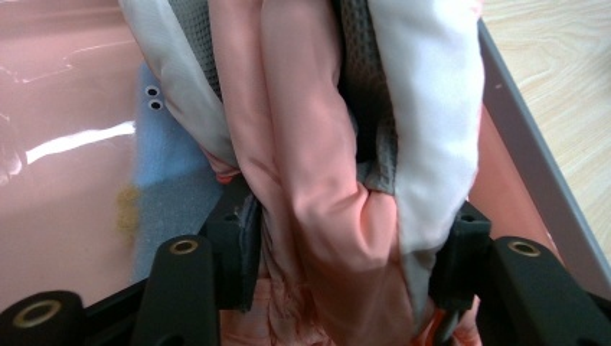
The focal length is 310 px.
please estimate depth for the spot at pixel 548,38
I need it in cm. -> 31.3 cm
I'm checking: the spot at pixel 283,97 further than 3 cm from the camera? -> yes
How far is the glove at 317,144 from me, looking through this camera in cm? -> 7.0 cm
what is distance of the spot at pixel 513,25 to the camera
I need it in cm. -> 29.3 cm
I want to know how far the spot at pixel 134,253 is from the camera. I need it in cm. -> 13.8 cm
